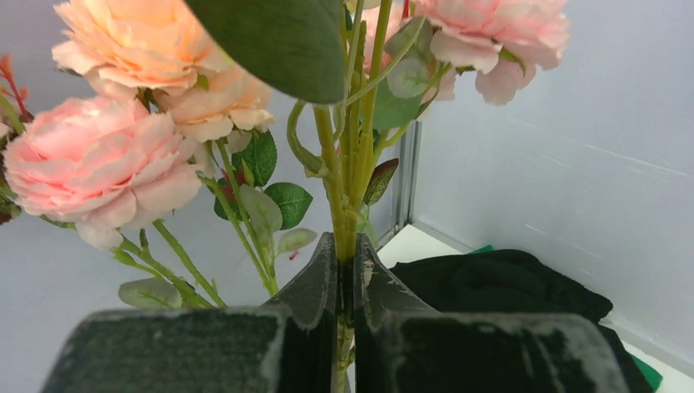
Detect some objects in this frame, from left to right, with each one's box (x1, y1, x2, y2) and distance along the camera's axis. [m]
black cloth: [391, 250, 653, 393], 0.459 m
green cloth: [631, 355, 663, 391], 0.418 m

